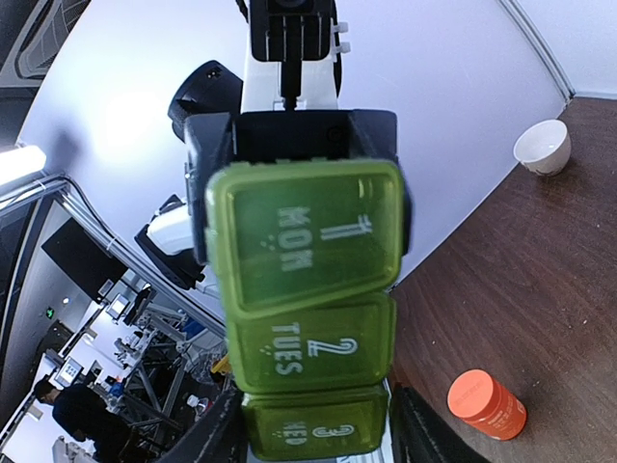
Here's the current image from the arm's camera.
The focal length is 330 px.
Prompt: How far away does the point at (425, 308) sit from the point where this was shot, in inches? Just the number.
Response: 21.9

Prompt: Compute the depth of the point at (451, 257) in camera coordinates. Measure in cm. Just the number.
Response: 59.3

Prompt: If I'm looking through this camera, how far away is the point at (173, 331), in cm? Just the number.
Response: 126.9

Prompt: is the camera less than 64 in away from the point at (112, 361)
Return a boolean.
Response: False

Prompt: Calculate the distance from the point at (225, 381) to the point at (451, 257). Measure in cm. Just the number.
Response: 79.1

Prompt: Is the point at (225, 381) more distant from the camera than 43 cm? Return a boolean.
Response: True

